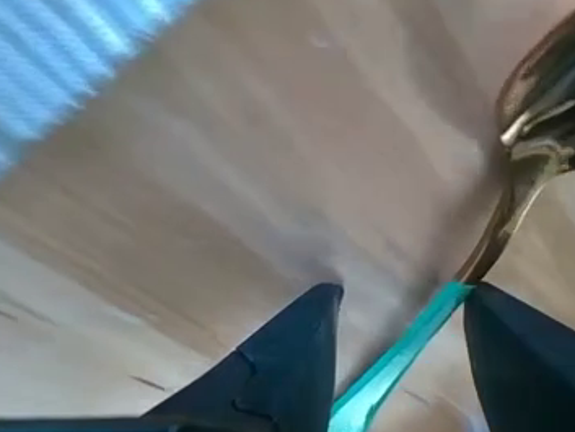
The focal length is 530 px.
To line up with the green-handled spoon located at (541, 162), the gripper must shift right.
